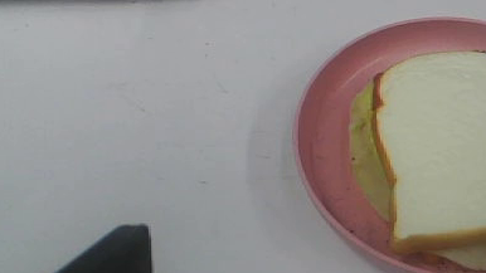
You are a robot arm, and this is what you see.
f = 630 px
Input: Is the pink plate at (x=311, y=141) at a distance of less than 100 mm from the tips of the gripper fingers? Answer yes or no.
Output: No
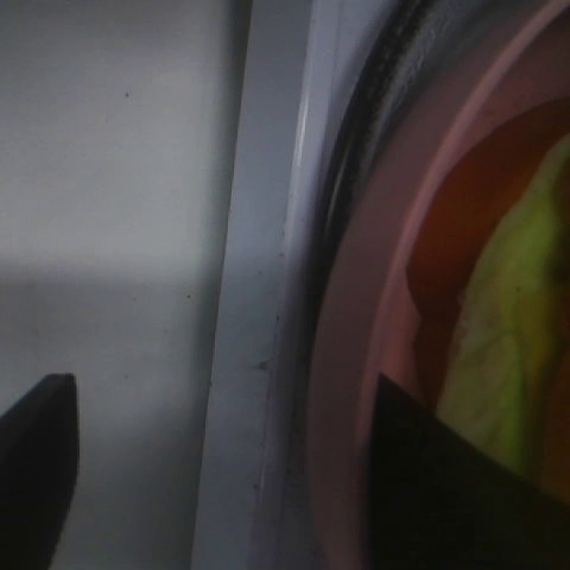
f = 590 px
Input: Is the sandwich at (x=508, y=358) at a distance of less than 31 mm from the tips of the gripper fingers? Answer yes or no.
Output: No
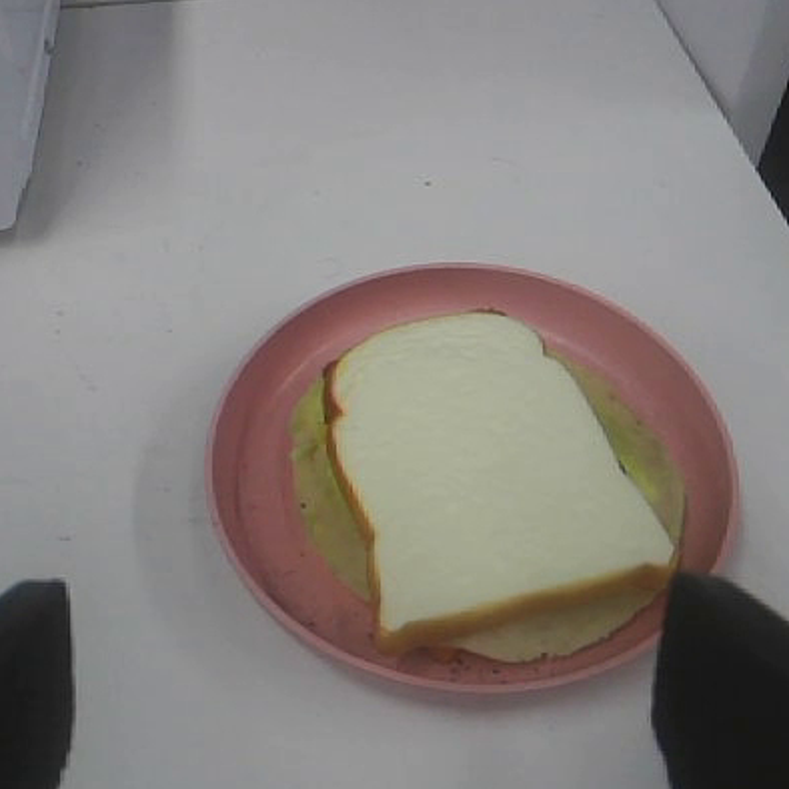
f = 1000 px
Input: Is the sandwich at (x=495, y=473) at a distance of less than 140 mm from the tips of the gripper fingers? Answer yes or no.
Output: No
